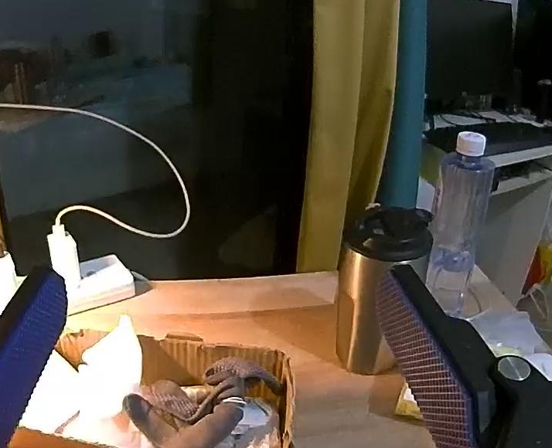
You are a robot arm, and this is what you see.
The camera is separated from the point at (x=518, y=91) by 158.8 cm.
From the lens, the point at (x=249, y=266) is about 124.5 cm away.
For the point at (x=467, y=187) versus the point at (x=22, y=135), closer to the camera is the point at (x=467, y=187).
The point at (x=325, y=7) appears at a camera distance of 87.7 cm.
